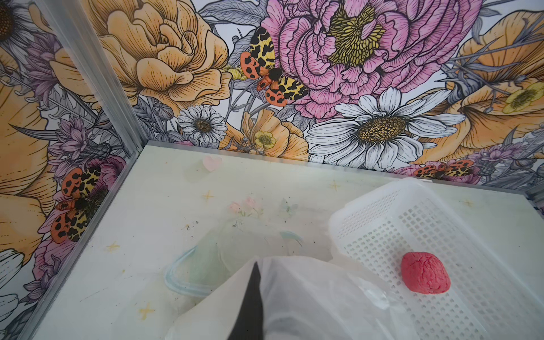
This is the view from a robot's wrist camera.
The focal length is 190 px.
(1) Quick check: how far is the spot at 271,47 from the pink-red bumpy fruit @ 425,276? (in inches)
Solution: 18.9 inches.
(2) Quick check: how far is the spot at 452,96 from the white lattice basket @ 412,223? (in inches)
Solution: 10.3 inches.
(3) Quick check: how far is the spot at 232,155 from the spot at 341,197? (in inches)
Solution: 12.3 inches.
